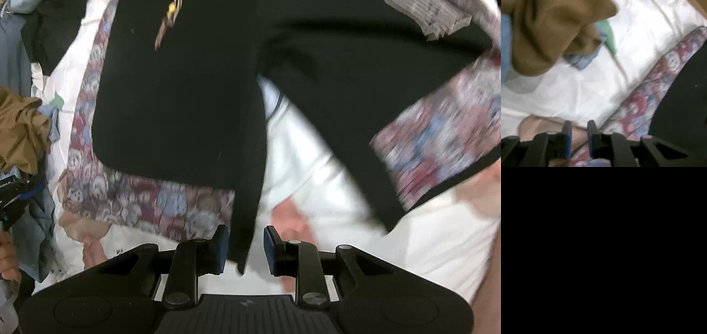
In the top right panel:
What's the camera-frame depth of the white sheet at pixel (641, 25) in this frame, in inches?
I'd estimate 12.1 in.

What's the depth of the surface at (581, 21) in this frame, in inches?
I'd estimate 5.7 in.

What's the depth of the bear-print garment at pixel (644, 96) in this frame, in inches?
I'd estimate 10.5 in.

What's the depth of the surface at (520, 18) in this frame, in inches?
I'd estimate 5.0 in.

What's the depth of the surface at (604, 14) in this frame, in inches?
I'd estimate 5.9 in.

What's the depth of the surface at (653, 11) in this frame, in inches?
I'd estimate 13.3 in.

